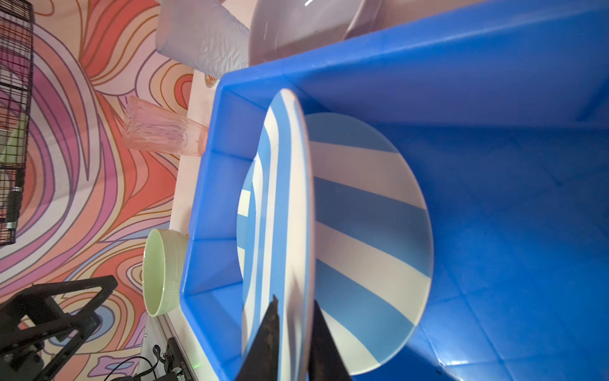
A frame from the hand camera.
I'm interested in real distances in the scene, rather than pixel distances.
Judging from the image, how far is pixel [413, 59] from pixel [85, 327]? 31.9 cm
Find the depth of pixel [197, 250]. 24.3 cm
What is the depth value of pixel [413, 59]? 10.1 cm
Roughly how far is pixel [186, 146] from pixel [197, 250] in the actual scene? 24.2 cm
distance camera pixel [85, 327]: 19.6 cm
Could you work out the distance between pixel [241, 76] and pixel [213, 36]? 9.7 cm
